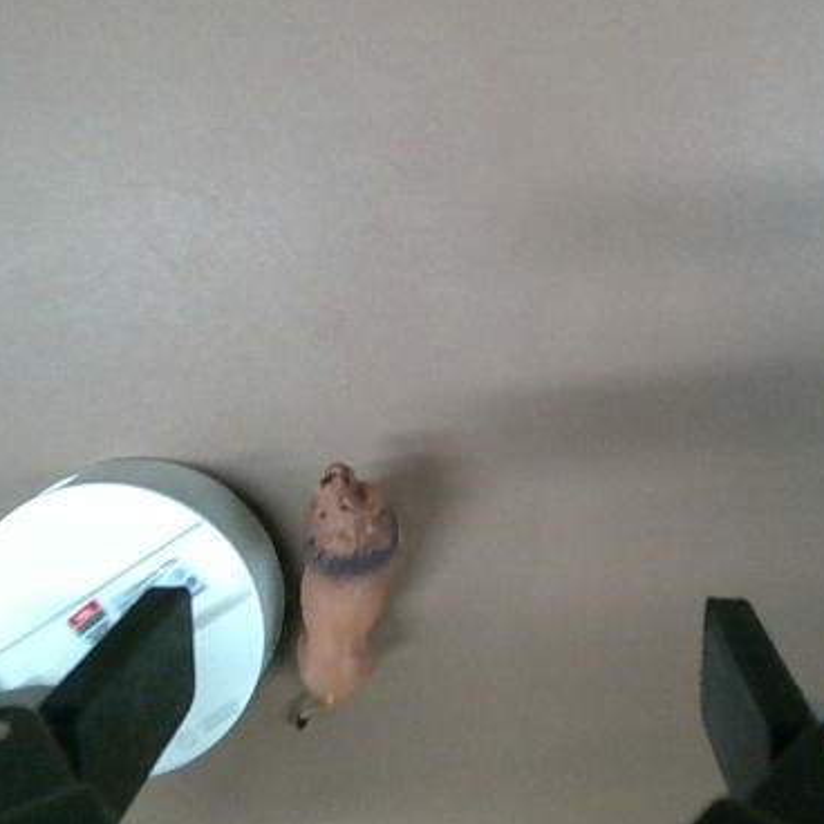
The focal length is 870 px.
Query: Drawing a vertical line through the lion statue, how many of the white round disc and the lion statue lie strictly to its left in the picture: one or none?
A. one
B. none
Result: A.
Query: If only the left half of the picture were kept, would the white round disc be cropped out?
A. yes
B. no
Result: B.
